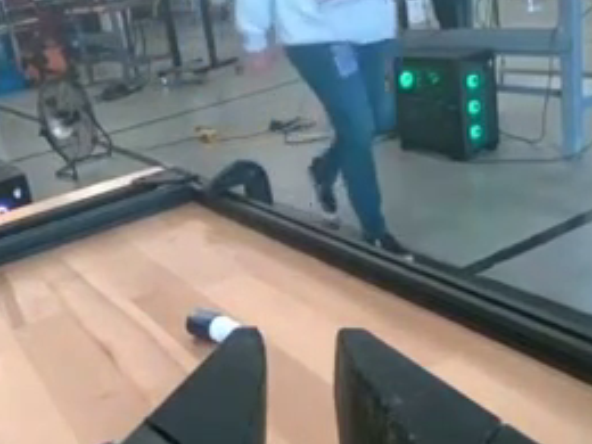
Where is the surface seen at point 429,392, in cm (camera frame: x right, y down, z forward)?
(1.5, 1.9, 8.3)

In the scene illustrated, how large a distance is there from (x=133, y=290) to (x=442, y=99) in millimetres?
3061

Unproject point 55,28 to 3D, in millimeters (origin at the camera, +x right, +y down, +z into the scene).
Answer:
(-1383, -1110, 4197)

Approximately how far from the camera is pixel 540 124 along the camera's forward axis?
361.9 cm

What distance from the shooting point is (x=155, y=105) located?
14.506ft

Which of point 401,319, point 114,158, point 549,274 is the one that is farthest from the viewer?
point 114,158

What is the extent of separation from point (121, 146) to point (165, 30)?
869mm

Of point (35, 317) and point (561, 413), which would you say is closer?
point (561, 413)

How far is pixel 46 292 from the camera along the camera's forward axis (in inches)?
24.94

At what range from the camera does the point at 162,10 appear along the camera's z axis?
4.377 metres

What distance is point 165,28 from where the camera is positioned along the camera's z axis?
440.8 centimetres

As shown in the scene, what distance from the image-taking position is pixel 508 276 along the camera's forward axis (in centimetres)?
238.4

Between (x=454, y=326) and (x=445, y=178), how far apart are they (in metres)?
2.894

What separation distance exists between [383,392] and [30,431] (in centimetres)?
40.1

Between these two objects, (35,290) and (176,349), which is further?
(35,290)

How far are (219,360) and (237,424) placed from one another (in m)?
0.019

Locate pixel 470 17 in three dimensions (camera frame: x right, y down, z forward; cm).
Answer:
(83.8, -99.5, 372.8)

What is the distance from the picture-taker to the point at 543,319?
43.9cm

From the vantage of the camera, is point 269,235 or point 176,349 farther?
point 269,235

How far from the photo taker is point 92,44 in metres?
4.285

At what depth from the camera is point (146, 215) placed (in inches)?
31.25

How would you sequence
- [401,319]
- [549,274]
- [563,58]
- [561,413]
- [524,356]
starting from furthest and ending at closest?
[563,58] → [549,274] → [401,319] → [524,356] → [561,413]

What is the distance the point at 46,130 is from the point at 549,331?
12.729 ft
